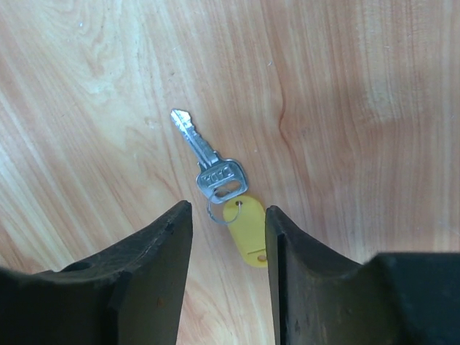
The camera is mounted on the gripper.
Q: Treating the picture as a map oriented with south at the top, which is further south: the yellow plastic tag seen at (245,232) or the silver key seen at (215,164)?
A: the silver key
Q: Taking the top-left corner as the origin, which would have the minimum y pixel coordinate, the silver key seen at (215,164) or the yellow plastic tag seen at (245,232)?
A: the silver key
